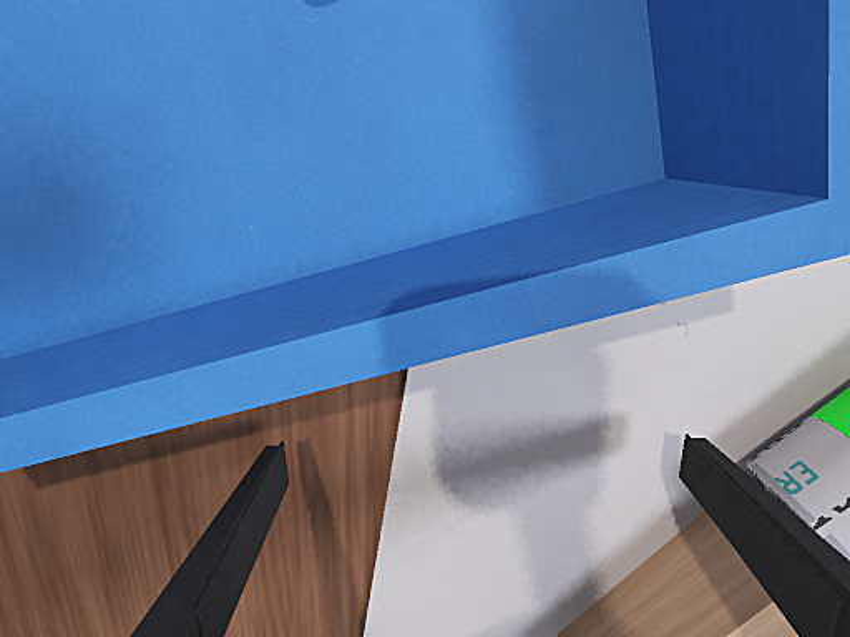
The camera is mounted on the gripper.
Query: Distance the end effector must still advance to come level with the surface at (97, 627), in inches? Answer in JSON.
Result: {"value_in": 0.5}
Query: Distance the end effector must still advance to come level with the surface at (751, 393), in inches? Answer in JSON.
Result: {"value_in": 0.5}
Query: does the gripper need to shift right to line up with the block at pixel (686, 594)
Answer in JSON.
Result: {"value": true}
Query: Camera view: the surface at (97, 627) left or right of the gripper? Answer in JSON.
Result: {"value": "left"}
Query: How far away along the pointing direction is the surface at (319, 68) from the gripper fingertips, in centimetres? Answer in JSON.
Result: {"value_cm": 0.7}
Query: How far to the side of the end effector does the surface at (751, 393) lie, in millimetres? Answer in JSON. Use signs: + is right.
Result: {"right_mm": 63}
